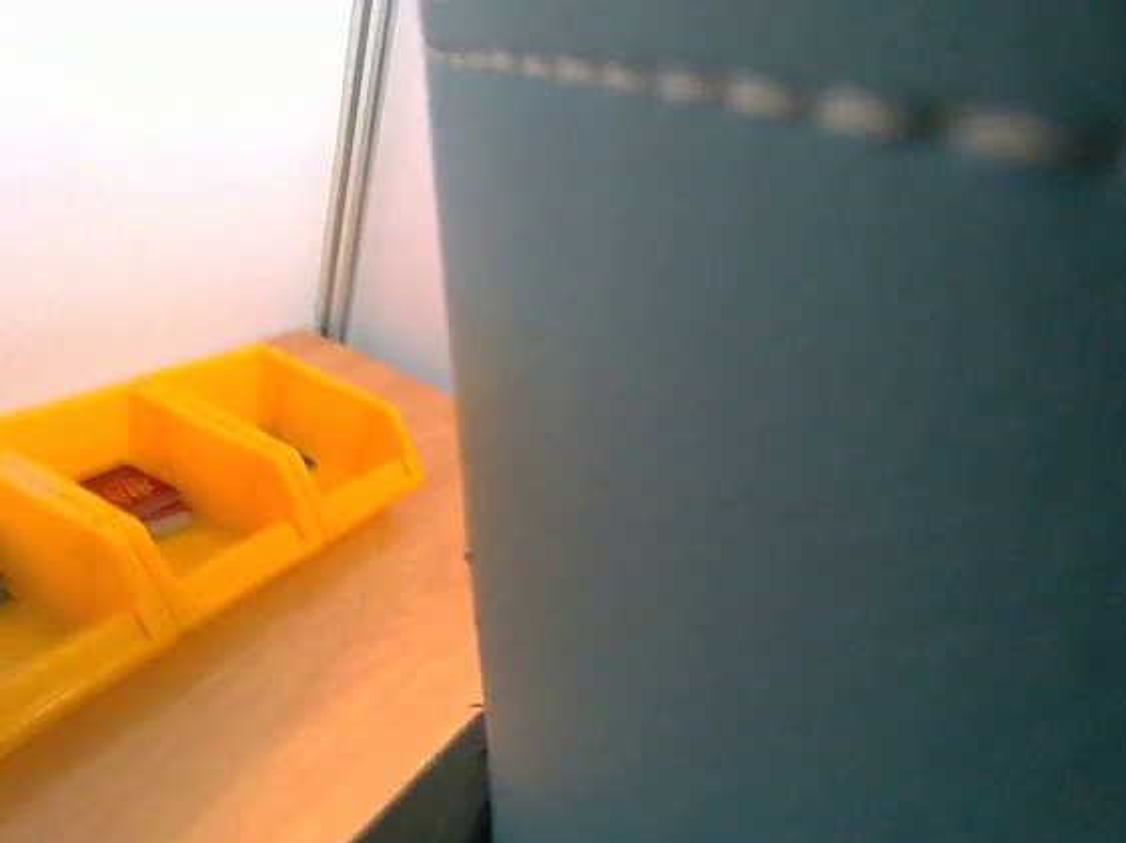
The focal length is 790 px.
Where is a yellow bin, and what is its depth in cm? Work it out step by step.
Pixel: (345, 441)
Endpoints: (227, 354), (392, 499)
Apparent size = sqrt((392 - 227)^2 + (499 - 354)^2) = 220 px
Physical size: about 18.3 cm
Distance = focal length * physical size / apparent size = 790 * 18.3 / 220 = 65.7 cm
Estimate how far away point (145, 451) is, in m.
0.56
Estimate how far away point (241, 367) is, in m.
0.64
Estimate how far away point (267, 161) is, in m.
0.74
